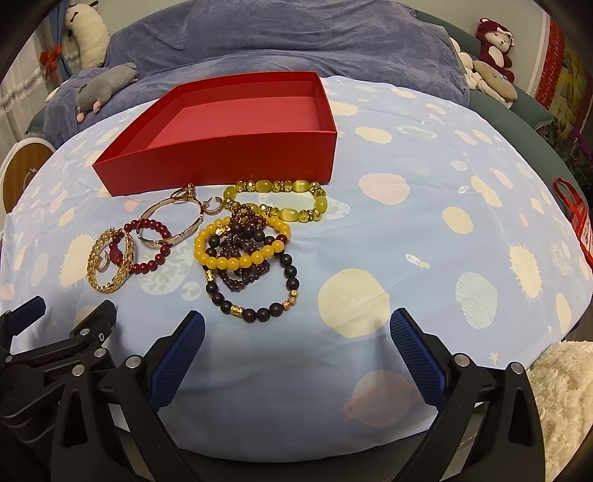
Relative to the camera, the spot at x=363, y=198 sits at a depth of 18.6 centimetres.
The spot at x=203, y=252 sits 14.1 centimetres from the camera.
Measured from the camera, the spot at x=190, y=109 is 31.2 centimetres away.
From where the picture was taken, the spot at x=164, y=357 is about 6.8 centimetres away.
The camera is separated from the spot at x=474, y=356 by 11.0 centimetres.
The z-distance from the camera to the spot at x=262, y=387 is 10.8 centimetres.
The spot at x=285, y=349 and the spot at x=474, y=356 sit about 12.9 centimetres from each other.
